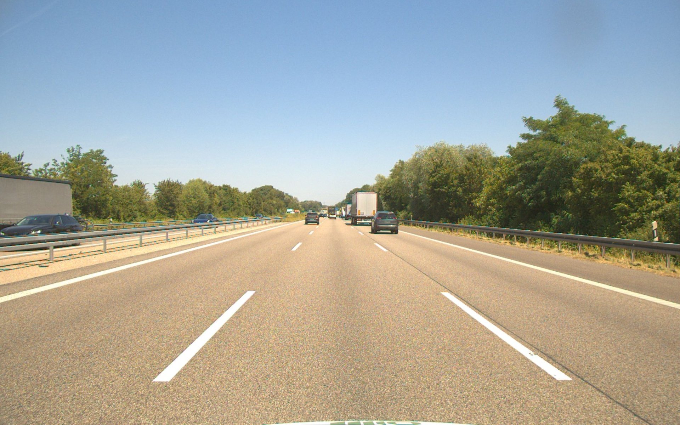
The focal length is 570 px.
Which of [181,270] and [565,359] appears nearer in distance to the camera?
[565,359]

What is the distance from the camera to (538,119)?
127ft

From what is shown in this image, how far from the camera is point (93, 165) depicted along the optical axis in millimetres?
69786

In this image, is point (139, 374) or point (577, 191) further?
point (577, 191)

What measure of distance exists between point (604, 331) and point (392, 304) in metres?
3.31

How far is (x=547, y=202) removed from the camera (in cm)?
3721

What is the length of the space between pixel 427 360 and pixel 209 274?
8.88 m

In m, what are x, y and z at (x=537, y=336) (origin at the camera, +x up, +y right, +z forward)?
(-1.53, 2.42, 7.22)

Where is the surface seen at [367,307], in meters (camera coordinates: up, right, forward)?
(-1.50, 0.35, 9.15)

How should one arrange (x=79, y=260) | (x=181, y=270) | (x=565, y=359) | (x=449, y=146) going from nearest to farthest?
(x=565, y=359) < (x=181, y=270) < (x=79, y=260) < (x=449, y=146)

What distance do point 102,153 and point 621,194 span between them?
64.2 m

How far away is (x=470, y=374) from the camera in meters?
5.49

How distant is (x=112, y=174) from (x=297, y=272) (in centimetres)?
7173

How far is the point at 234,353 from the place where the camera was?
6174 millimetres

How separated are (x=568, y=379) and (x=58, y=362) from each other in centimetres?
500

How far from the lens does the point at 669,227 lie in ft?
74.0

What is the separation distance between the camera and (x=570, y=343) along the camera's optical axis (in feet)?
22.5

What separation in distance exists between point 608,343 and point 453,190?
5728 centimetres

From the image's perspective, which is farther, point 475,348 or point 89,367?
point 475,348

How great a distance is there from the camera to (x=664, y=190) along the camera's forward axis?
25.6m

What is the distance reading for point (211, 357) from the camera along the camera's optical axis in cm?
596

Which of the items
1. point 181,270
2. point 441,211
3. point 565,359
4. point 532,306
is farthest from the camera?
point 441,211

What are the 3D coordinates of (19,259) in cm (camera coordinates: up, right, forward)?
(-150, -1028, 1804)
